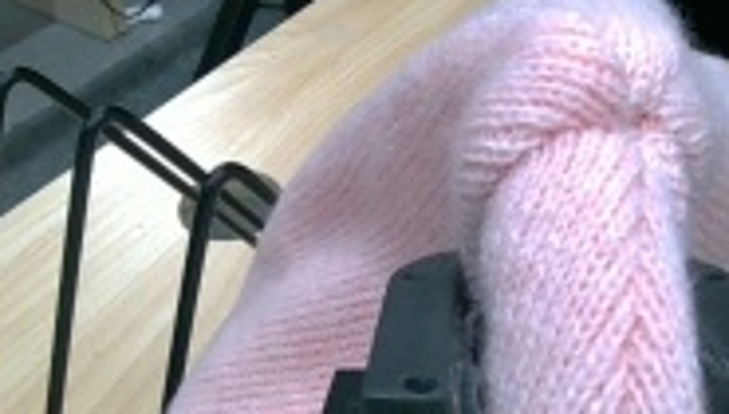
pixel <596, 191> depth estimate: 8.3 cm
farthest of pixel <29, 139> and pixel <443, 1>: Pixel <29, 139>
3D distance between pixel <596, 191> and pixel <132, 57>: 159.3 cm
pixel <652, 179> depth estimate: 8.3 cm
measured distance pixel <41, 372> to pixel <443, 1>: 33.2 cm
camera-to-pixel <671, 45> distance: 8.9 cm
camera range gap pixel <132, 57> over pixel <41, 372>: 124.4 cm
